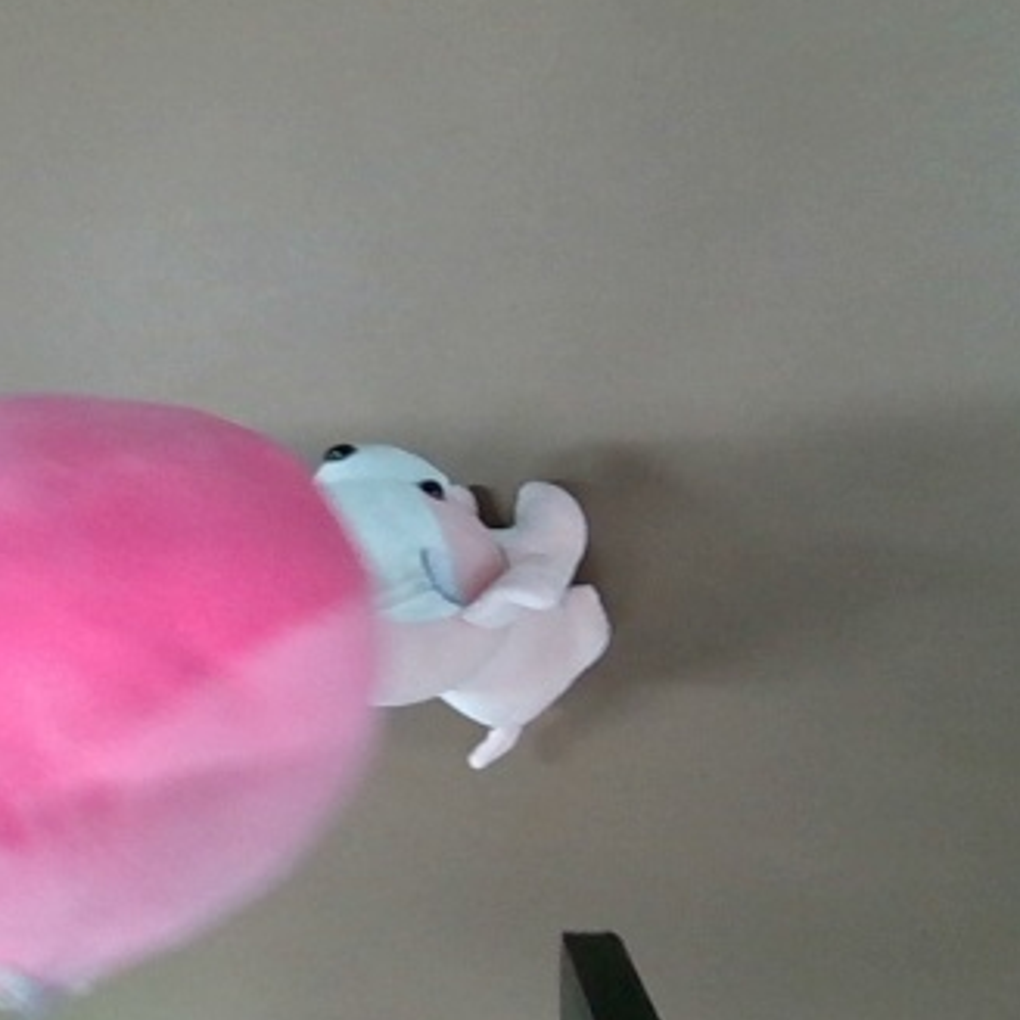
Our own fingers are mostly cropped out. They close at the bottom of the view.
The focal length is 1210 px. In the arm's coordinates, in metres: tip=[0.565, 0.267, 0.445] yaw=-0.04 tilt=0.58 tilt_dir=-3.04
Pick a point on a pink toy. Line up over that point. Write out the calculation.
Pink toy: at (13, 670)
Spot straight below the gripper: (867, 497)
Offset right in the picture ≈ -0.122 m
Offset up in the picture ≈ 0.005 m (measured in the arm's xy plane; from this camera angle, the point appears below the landing spot)
Picture right, in the arm's axes = (cos(yaw), sin(yaw)) = (cos(-0.04), sin(-0.04)) = (0.999, -0.040)
Picture up, in the arm's axes = (-sin(yaw), cos(yaw)) = (0.040, 0.999)
Move = offset right × picture right + offset up × picture up = -0.122 × (0.999, -0.040) + 0.005 × (0.040, 0.999) = (-0.122, 0.010) m
Goal = tip + move = (0.565, 0.267) + (-0.122, 0.010) = (0.443, 0.277) m
Length of the move = √((-0.122)² + 0.010²) = 0.122 m
Already lined up (within 0.02 m)? 0.122 ≥ 0.02, so no
